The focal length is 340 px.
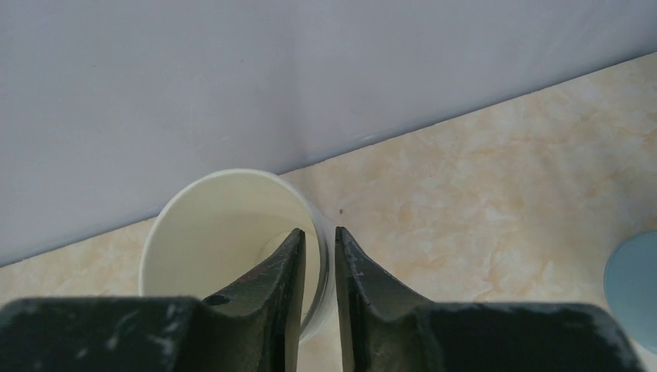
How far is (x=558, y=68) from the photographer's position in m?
0.32

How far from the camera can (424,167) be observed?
13.36 inches

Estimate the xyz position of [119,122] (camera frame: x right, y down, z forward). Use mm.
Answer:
(-147, -46, 233)

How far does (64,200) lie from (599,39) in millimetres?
509

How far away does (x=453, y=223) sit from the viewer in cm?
32.1

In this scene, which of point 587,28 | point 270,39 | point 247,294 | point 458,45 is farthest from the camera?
point 587,28

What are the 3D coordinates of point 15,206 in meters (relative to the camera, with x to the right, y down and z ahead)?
(-0.285, 0.017, 0.301)

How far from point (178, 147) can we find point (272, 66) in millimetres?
118

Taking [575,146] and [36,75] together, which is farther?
[575,146]

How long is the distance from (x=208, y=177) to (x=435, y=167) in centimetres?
24.4

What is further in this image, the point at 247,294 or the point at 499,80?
the point at 499,80

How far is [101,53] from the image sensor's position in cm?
17.7

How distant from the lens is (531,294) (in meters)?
0.29

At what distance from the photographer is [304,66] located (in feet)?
0.75

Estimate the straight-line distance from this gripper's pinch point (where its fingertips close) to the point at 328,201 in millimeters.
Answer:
202

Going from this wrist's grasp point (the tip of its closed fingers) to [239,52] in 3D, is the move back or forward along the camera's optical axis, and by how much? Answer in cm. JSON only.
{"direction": "forward", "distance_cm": 5.2}

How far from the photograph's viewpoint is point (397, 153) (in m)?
0.35

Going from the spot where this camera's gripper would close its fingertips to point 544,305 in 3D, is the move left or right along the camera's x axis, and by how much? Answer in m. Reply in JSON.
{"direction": "right", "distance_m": 0.025}

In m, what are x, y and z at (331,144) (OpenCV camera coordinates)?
(0.003, -0.045, 0.349)

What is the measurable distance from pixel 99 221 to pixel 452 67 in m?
0.40

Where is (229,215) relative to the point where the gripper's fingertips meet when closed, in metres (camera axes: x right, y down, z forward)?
(-0.049, -0.006, 0.030)

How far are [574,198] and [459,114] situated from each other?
132 mm

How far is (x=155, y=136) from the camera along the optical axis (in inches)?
10.14

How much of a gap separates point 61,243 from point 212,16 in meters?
0.38

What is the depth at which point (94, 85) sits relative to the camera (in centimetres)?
19.6

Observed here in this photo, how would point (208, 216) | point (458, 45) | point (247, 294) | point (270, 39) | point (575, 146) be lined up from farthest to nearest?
point (575, 146) > point (458, 45) > point (270, 39) > point (208, 216) > point (247, 294)

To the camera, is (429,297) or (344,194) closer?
(429,297)
